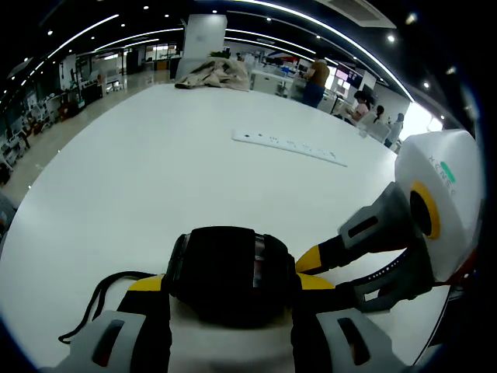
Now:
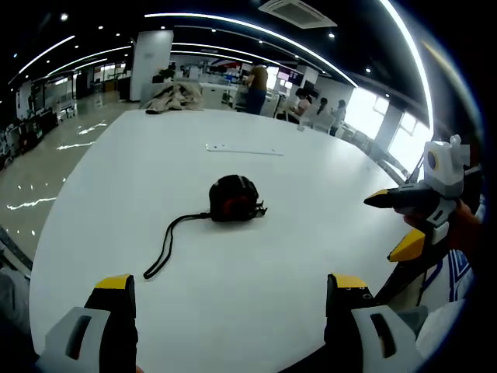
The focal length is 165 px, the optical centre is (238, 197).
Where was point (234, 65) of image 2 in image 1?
[292, 59]
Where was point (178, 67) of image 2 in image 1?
[233, 54]
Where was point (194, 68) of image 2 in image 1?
[250, 57]
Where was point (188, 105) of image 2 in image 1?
[229, 83]
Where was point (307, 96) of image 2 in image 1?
[366, 101]
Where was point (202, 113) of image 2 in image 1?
[245, 93]
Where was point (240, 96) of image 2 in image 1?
[296, 89]
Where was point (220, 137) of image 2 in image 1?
[259, 123]
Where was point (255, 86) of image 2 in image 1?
[313, 81]
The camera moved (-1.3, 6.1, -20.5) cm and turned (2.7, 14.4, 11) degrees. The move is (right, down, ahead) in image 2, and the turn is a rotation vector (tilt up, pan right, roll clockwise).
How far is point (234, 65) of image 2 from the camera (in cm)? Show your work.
Match in image 1: (292, 59)
Lens distortion: too large to triangulate
Estimated depth: about 446.2 cm
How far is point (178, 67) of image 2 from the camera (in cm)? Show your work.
Match in image 1: (233, 54)
Lens distortion: too large to triangulate
Estimated depth: about 396.1 cm
